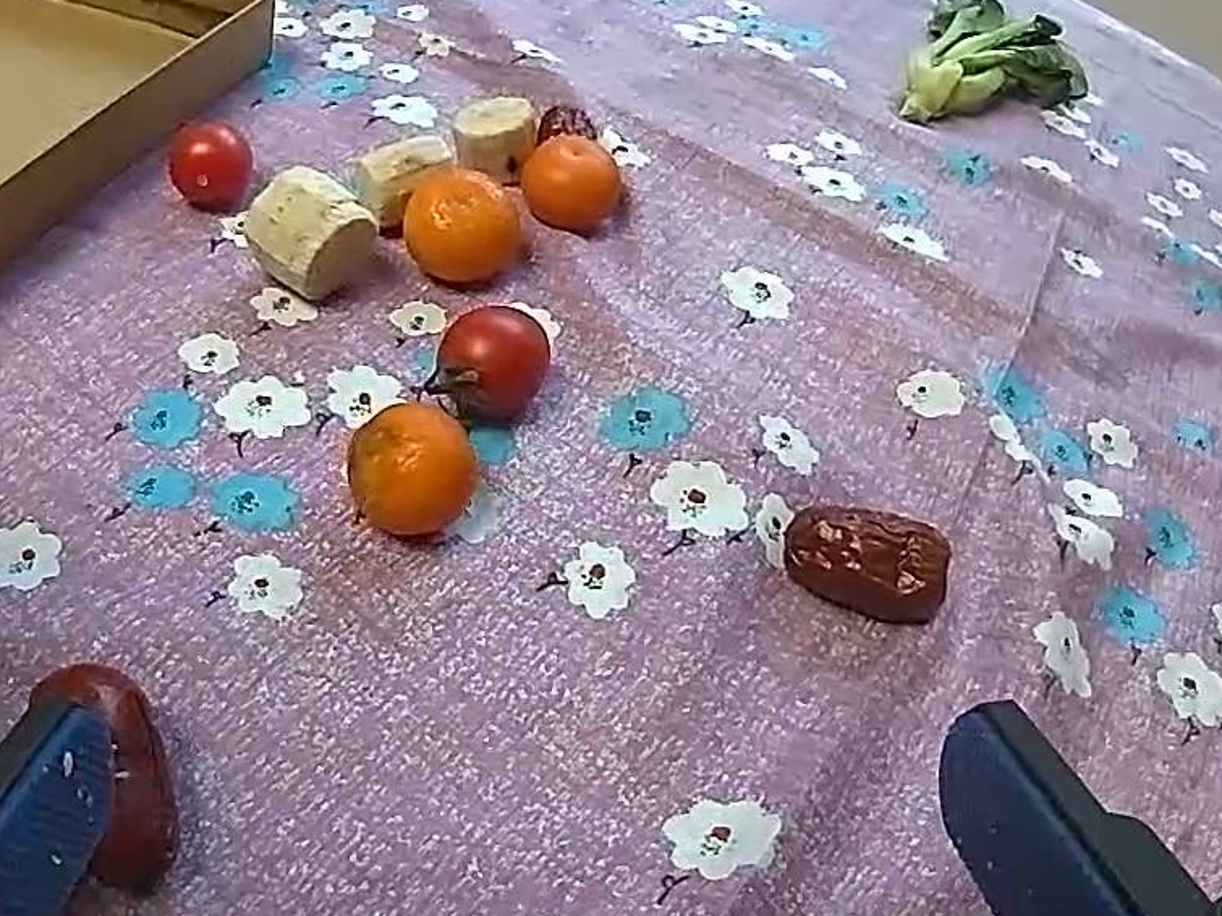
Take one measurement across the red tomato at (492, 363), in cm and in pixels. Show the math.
Actual size ≈ 2.9 cm
Edges: (442, 338), (539, 386)
Size in pixels = √((539 − 442)² + (386 − 338)²) = 108 px
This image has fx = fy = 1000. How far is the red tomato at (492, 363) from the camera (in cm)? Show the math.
Depth = focal length × actual size / size in pixels = 1000 × 2.9 / 108 = 26.9 cm
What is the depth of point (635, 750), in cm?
21.4
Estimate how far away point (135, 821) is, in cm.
17.5
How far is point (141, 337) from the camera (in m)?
0.29
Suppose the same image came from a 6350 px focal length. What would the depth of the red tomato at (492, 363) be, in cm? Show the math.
Depth = focal length × actual size / size in pixels = 6350 × 2.9 / 108 = 170.5 cm
